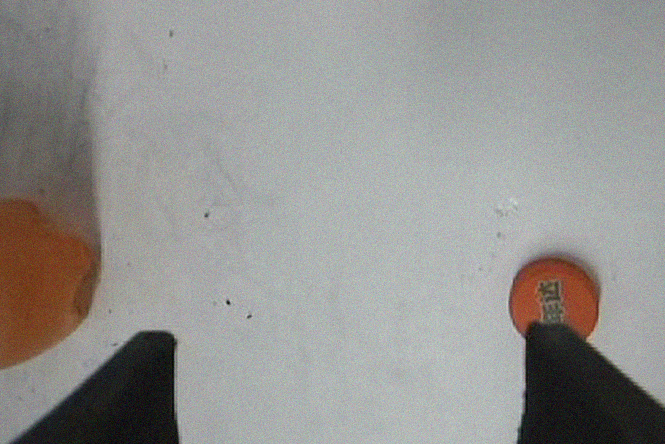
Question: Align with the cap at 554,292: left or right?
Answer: right

